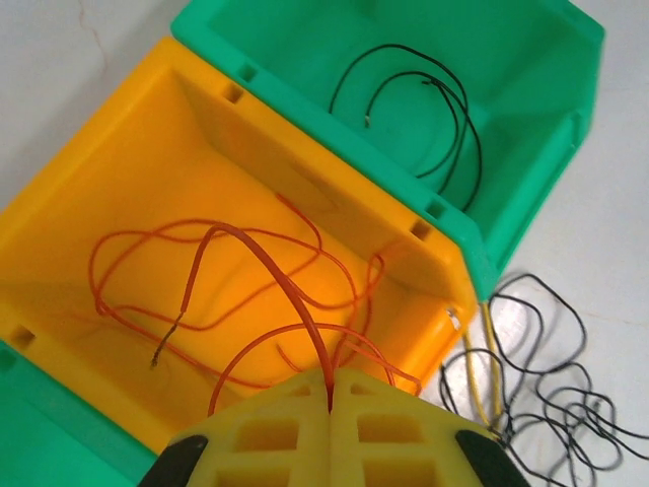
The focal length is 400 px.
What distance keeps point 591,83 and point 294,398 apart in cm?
20.5

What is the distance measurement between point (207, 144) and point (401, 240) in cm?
12.3

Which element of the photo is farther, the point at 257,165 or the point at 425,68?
the point at 425,68

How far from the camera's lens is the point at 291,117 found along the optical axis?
15.1 cm

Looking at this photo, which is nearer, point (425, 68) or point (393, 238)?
point (393, 238)

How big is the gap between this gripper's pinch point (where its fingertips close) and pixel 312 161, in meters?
0.087

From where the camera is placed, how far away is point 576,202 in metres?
0.248

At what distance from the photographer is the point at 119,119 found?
145 millimetres

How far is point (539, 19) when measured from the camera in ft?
0.582

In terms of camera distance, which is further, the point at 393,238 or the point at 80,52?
the point at 80,52

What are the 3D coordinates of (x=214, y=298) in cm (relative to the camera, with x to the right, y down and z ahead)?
(-5.9, 3.0, 21.3)

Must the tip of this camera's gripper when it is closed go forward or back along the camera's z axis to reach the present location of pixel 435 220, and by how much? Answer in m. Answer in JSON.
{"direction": "forward", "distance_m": 0.058}

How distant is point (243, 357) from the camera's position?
210mm

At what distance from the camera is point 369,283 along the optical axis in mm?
222

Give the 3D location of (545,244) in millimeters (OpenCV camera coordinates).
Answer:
(135, 1, 242)

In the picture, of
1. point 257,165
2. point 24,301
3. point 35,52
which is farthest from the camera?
point 35,52

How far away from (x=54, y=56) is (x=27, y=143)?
52 millimetres

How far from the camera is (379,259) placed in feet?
0.657

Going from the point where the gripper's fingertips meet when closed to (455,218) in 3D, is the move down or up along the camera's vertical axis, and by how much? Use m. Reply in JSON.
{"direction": "up", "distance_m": 0.044}

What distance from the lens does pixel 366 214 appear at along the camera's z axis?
0.508 ft

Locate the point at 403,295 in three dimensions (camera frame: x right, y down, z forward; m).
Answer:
(0.043, 0.029, 0.221)

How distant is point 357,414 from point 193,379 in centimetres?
14.2

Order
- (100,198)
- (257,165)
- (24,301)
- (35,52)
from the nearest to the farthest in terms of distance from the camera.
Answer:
(24,301), (100,198), (257,165), (35,52)

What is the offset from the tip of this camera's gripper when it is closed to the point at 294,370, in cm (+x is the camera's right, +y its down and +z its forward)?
(-1.8, 3.3, 11.9)

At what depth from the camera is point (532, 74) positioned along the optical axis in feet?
0.664

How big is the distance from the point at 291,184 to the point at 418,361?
10.0cm
